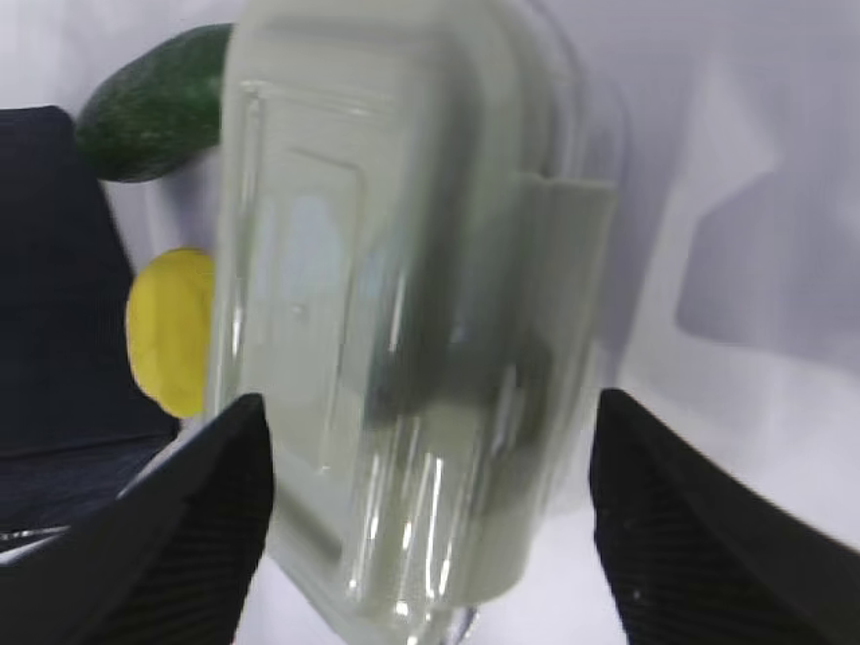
In the gripper's frame, the lunch box located at <405, 309> sits relative to its pointing line, up or down, at 2 cm up.
The fingertips would come level with the lunch box located at <405, 309> after a forward move of 1 cm.
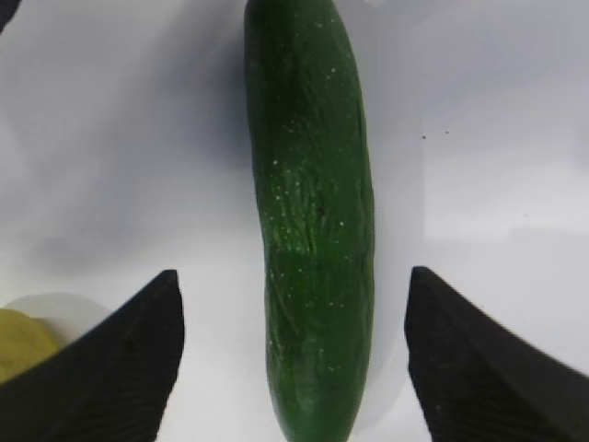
In the gripper's frame, the lemon sits relative to its pointing line, up or down, at 5 cm down.
The fingertips would come level with the cucumber after a forward move of 4 cm.
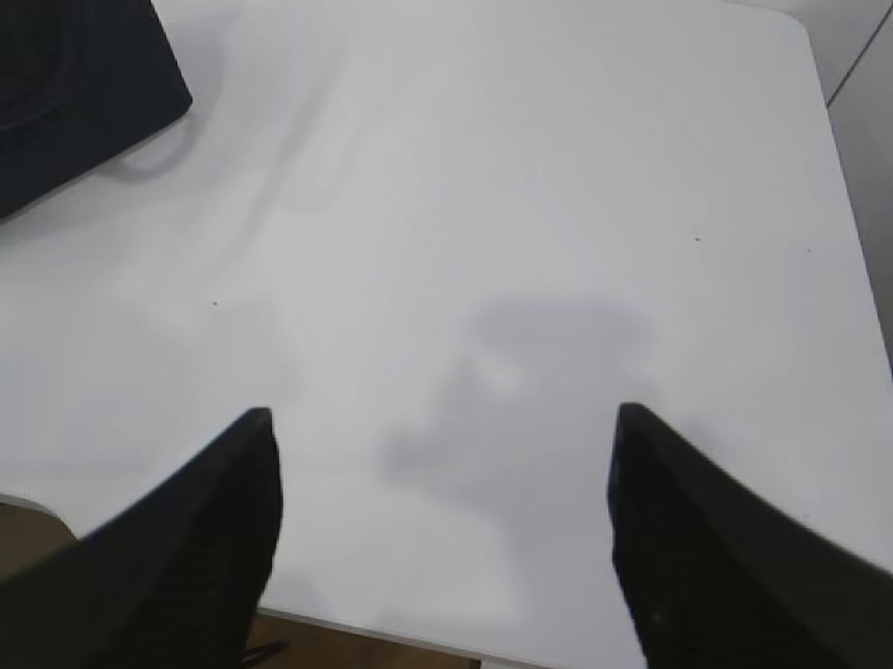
In the gripper's frame, the lunch bag located at <70, 84> sits relative to its pointing line, up or down, at 3 cm up.
The fingertips would come level with the lunch bag located at <70, 84> after a forward move of 30 cm.
